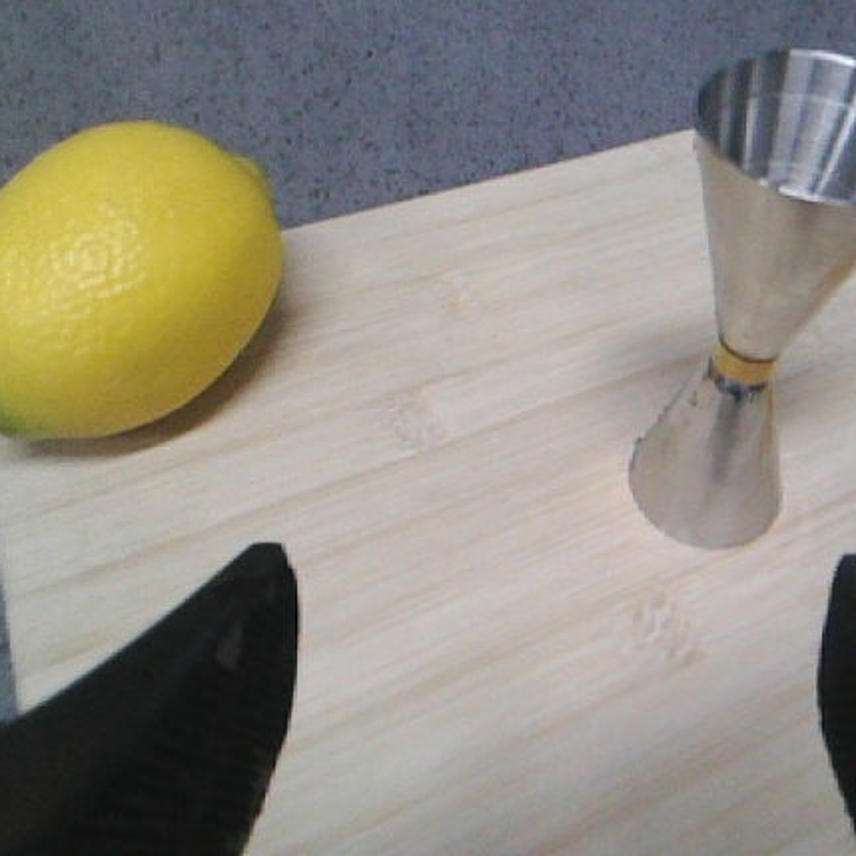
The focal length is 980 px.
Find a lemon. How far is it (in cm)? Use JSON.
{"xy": [114, 276], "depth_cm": 22.3}
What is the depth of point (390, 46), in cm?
42.7
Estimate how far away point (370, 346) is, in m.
0.286
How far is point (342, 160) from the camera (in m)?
0.371
